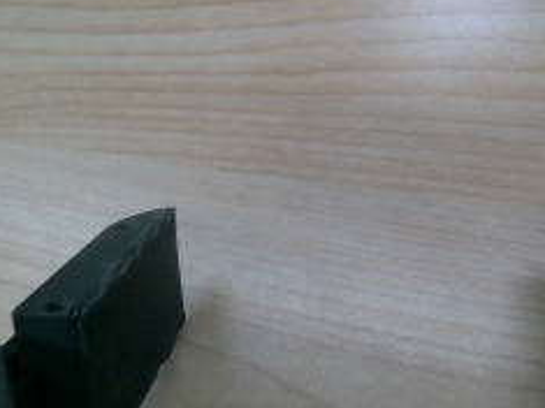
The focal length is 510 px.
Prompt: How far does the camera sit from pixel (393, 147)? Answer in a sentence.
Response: The picture puts pixel (393, 147) at a depth of 12.1cm.

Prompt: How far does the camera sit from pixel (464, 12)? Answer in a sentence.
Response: The picture puts pixel (464, 12) at a depth of 14.1cm.

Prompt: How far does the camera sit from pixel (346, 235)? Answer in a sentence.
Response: The picture puts pixel (346, 235) at a depth of 11.2cm.

